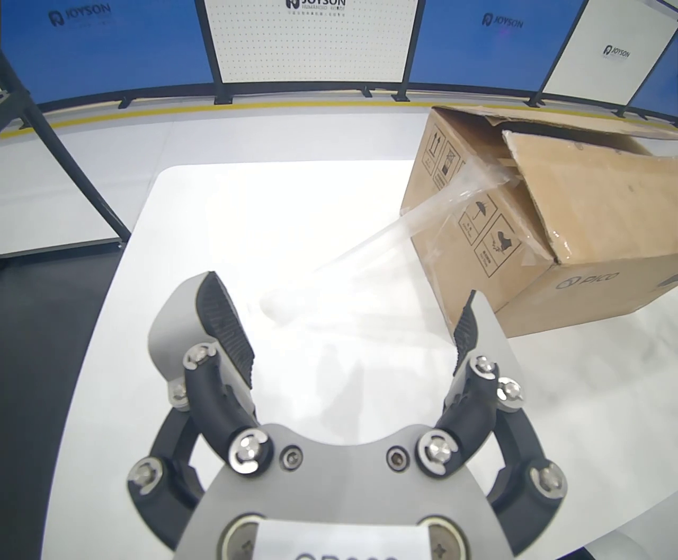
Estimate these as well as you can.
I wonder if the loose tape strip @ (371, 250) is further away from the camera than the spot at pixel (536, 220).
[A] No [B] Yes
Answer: B
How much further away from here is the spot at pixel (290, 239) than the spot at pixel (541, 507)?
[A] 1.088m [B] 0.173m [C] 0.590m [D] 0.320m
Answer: D
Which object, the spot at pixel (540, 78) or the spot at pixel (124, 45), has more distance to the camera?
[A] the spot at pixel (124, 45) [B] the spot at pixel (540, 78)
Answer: B
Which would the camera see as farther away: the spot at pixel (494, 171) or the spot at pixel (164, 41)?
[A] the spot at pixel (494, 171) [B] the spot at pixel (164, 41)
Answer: B
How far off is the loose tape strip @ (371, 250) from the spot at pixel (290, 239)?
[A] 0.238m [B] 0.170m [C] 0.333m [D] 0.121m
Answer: D
